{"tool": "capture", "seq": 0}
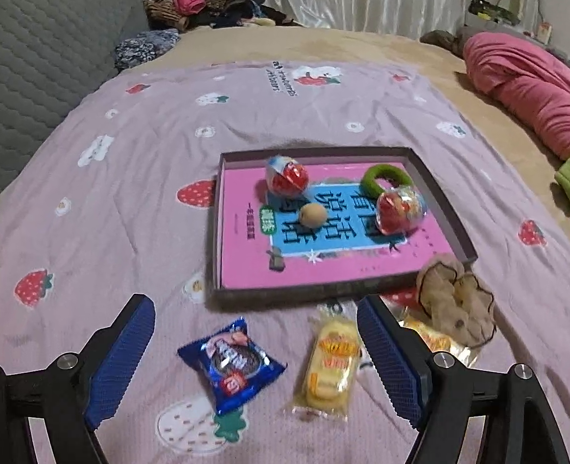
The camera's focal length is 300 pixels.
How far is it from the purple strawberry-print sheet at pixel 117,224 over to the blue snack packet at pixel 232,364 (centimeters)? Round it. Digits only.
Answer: 25
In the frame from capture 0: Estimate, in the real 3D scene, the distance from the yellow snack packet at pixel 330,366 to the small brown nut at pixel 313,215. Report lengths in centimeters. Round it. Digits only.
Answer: 18
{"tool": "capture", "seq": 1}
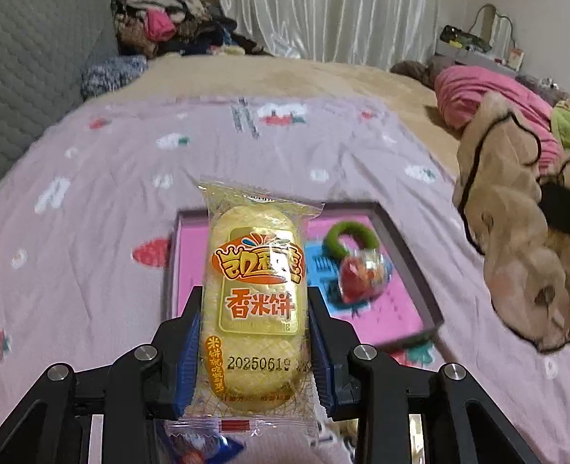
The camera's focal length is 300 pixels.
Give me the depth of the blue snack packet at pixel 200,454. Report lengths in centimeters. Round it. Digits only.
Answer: 20
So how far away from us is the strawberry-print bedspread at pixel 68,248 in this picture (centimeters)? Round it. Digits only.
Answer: 35
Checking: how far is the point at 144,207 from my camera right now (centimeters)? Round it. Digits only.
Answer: 43
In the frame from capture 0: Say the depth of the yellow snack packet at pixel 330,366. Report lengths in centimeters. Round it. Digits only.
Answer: 24
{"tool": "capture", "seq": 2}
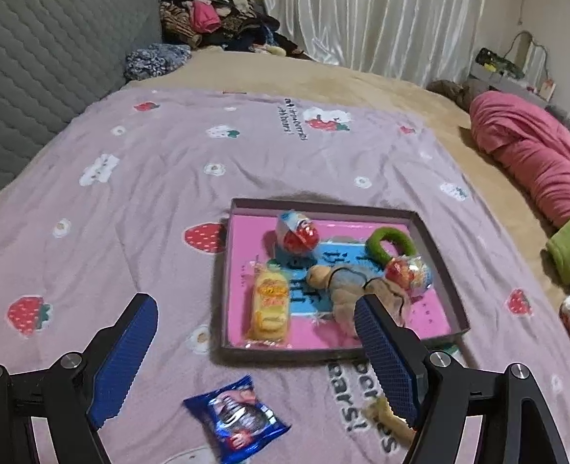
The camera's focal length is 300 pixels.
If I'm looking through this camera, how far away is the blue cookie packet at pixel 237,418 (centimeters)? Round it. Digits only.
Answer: 23
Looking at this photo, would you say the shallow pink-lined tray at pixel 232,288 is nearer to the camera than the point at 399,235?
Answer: Yes
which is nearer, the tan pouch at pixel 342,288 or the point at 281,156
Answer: tan pouch at pixel 342,288
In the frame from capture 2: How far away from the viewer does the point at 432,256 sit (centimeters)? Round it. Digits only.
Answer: 43
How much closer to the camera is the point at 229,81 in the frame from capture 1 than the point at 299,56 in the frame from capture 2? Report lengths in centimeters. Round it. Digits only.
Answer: 94
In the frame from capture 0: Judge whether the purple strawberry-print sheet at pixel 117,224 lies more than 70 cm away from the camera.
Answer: No
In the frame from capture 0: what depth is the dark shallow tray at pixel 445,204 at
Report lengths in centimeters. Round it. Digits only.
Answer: 38
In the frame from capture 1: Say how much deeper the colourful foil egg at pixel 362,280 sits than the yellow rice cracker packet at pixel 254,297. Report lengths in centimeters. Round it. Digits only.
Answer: 23
